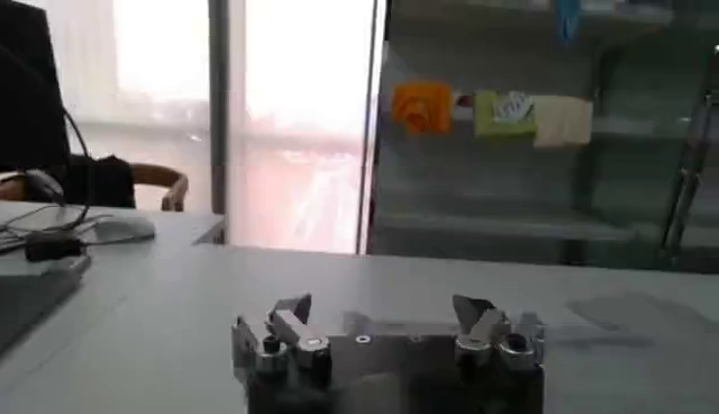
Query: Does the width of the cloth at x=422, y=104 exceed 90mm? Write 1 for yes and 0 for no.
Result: 1
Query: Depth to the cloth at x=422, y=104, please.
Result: around 113.2cm
